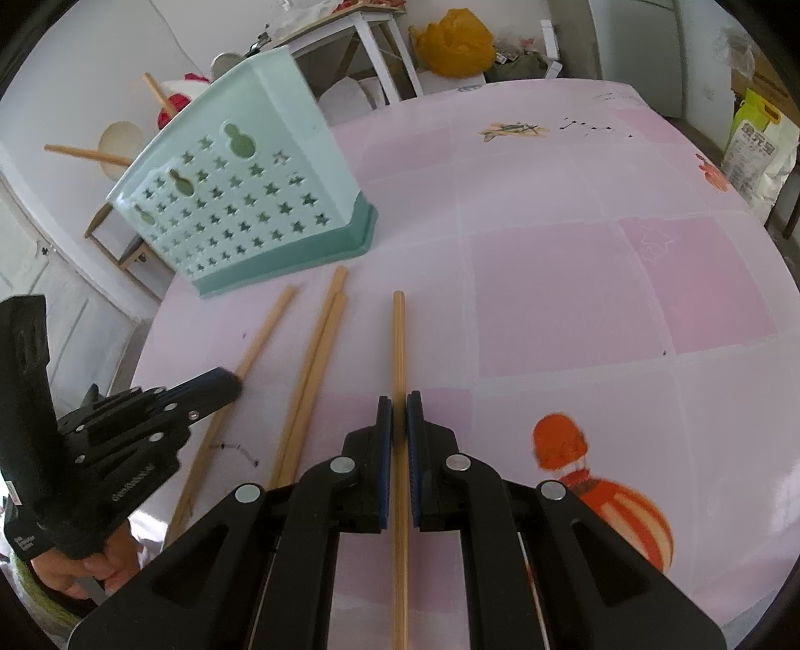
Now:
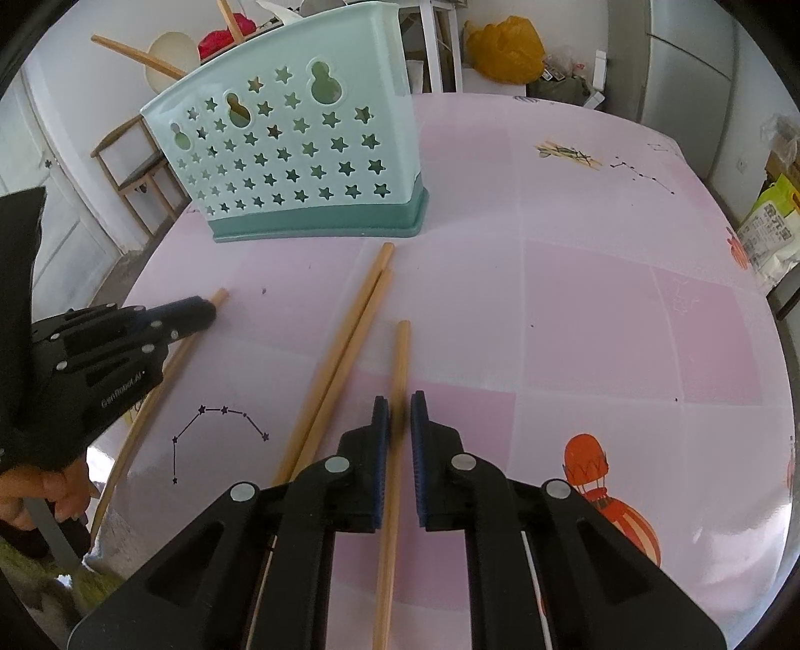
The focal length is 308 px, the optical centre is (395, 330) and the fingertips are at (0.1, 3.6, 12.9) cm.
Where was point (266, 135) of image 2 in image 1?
[212, 198]
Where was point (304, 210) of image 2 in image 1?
[265, 254]
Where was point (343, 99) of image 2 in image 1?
[259, 149]
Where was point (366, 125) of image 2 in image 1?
[286, 166]
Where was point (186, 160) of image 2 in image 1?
[156, 234]
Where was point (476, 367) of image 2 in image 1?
[430, 370]
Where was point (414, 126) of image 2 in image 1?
[339, 153]
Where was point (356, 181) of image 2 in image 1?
[297, 218]
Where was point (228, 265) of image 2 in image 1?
[214, 319]
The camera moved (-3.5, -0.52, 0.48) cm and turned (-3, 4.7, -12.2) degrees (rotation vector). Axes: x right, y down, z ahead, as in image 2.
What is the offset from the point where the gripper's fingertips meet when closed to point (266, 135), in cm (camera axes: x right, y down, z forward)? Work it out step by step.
Same point in image 1: (212, 198)
Lens distortion: too large to triangulate
Estimated depth ≈ 14.0 cm
Right of the camera ≈ -7.4 cm
Down from the camera ≈ -11.2 cm
From the fingertips = (right, down, depth) - fingertips = (-7.4, -11.2, 14.0) - (0.1, 3.6, 12.9) = (-7.5, -14.8, 1.1) cm
Would closing now pinch that exact spot? no
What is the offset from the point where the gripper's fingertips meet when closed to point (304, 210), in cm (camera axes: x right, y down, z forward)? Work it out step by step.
Same point in image 1: (265, 254)
Lens distortion: too large to triangulate
Estimated depth ≈ 18.6 cm
Right of the camera ≈ -6.0 cm
Down from the camera ≈ -7.9 cm
From the fingertips = (right, down, depth) - fingertips = (-6.0, -7.9, 18.6) - (0.1, 3.6, 12.9) = (-6.1, -11.5, 5.7) cm
Would closing now pinch that exact spot? no
